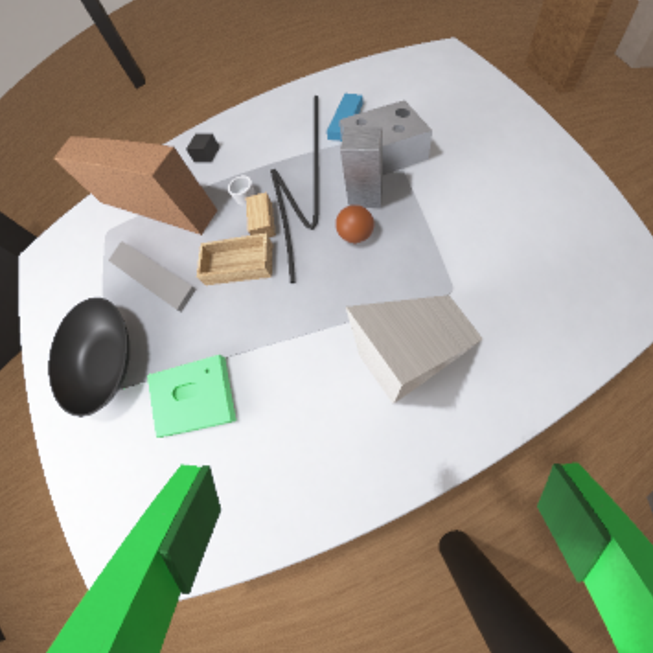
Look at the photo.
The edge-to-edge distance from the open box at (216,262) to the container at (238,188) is 62 millimeters.
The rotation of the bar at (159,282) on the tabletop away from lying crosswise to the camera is 32 deg.
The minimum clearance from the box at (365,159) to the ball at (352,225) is 16 millimeters.
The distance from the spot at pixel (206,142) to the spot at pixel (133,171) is 162 millimeters.
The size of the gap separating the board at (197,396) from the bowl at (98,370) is 26 millimeters.
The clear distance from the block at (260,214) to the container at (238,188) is 9 millimeters.
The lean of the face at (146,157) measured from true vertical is 90 deg.
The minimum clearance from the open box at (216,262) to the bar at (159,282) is 13 millimeters.
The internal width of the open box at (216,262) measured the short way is 37 millimeters.
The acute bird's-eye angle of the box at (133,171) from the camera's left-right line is 25 deg.
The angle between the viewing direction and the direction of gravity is 19 deg.
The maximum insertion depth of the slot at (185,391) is 7 millimeters.
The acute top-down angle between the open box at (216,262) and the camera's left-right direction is 2 deg.
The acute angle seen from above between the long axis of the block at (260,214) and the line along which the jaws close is 78 deg.
